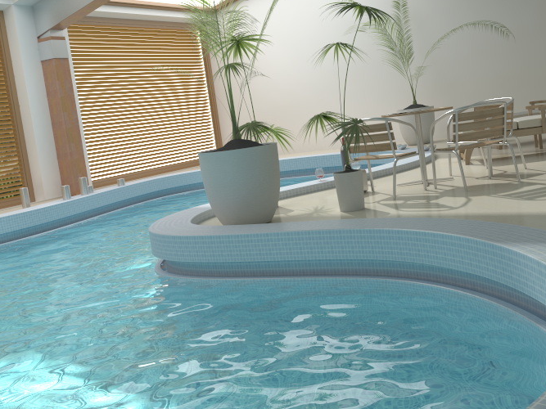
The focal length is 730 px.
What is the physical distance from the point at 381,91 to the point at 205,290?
32.0 ft

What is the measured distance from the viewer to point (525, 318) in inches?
137

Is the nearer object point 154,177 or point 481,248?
point 481,248

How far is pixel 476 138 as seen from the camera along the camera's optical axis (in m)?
6.32

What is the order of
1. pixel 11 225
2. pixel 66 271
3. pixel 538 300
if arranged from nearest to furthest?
pixel 538 300 < pixel 66 271 < pixel 11 225

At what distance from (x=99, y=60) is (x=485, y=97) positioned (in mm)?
7087

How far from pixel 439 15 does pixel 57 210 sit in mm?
7710

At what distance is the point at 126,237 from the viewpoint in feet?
26.6

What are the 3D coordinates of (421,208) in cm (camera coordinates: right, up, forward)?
(116, -3, 566)

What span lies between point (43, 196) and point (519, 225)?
28.6 feet

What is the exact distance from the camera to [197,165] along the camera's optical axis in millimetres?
15288

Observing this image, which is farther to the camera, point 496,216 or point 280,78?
point 280,78

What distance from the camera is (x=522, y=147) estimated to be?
951 cm

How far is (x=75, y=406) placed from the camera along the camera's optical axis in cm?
321

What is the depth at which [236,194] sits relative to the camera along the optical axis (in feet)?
18.9

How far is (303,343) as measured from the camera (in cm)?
361

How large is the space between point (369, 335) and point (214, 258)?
196 centimetres

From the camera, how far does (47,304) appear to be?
5296 mm

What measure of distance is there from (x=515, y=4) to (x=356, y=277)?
9.43m

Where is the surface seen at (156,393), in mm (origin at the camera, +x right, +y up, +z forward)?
(-509, -827, 3224)

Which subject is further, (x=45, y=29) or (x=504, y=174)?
(x=45, y=29)

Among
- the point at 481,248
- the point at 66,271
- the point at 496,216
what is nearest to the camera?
the point at 481,248

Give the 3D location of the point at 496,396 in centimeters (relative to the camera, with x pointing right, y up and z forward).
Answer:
(83, -71, 269)
